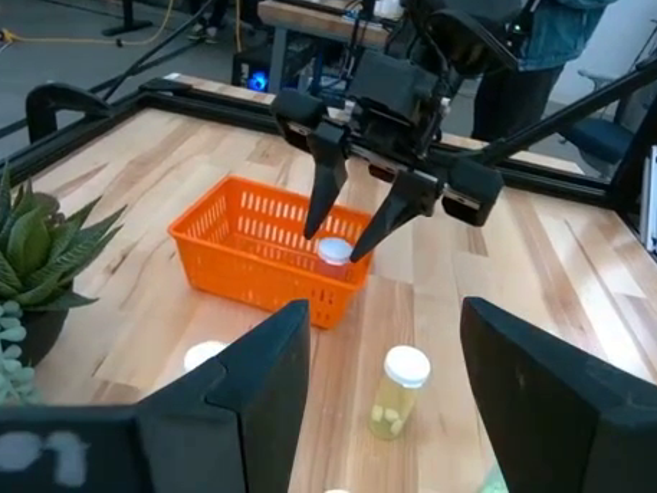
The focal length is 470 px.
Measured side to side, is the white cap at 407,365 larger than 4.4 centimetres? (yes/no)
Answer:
no
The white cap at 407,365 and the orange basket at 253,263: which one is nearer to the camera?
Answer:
the white cap
